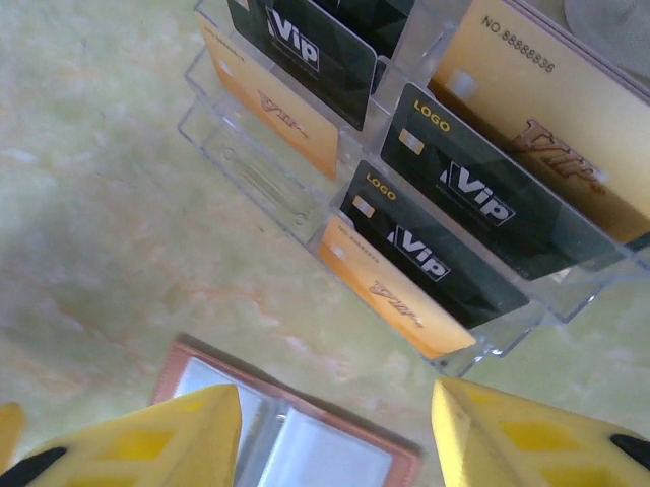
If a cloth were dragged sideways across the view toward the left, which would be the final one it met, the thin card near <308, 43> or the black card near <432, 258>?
The thin card.
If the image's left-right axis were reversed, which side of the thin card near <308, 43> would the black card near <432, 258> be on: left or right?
Left.
